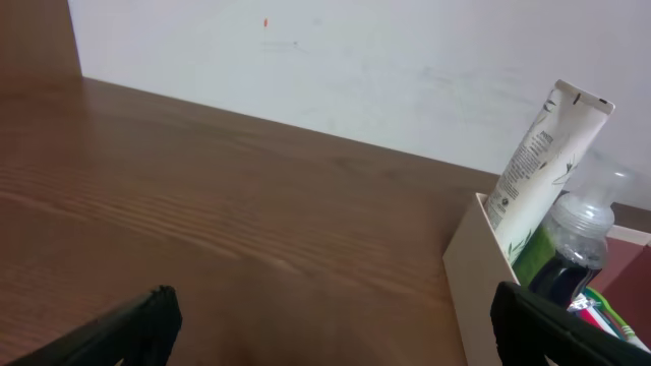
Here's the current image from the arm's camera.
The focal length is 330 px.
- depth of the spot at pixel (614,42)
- 482 mm
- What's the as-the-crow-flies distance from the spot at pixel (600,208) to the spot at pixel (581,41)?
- 361 mm
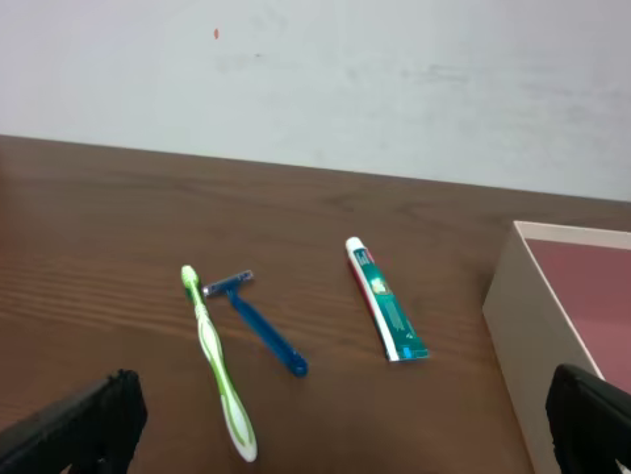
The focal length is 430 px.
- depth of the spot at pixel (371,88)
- 553 mm
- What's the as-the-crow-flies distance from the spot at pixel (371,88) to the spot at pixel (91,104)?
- 395 mm
